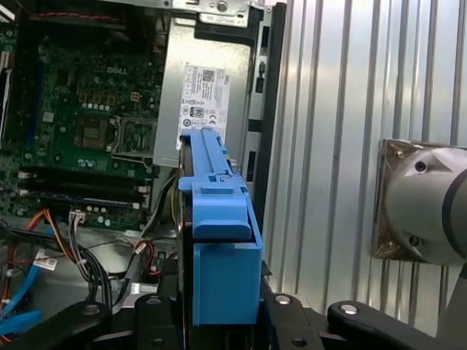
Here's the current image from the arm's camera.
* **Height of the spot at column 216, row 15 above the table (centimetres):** 17.3
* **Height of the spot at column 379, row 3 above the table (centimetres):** 0.0
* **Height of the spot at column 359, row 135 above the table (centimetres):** 0.0
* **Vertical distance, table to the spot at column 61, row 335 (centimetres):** 39.3
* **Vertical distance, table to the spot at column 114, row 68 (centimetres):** 2.0
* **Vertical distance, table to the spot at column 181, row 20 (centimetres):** 16.0
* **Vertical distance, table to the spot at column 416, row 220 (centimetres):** 5.8
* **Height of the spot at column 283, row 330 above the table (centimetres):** 39.4
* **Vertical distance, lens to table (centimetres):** 48.9
